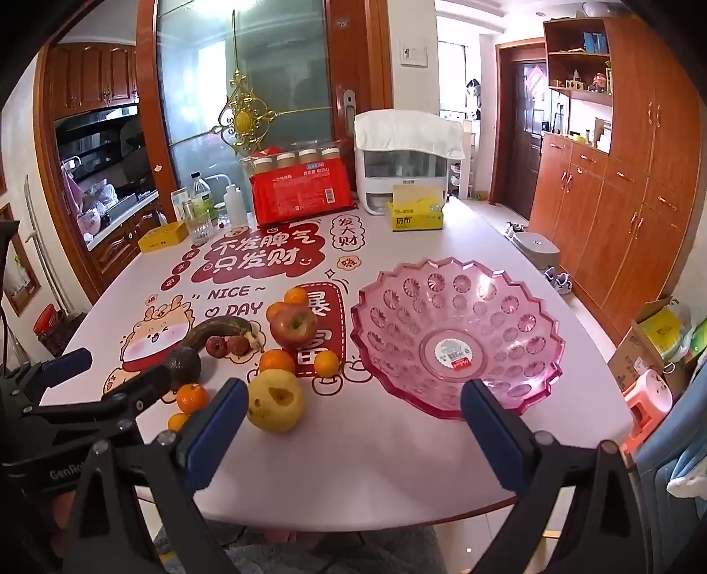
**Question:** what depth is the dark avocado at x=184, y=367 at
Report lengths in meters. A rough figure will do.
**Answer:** approximately 0.31 meters

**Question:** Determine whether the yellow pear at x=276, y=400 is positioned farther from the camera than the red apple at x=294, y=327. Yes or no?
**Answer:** no

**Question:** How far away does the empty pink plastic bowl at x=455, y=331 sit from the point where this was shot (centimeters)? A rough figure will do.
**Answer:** approximately 38 centimeters

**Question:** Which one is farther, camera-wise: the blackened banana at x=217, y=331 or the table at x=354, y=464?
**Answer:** the blackened banana

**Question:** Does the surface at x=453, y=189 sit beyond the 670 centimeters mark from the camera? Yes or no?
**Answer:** no

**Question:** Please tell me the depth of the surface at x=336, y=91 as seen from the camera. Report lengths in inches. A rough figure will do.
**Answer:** approximately 25 inches

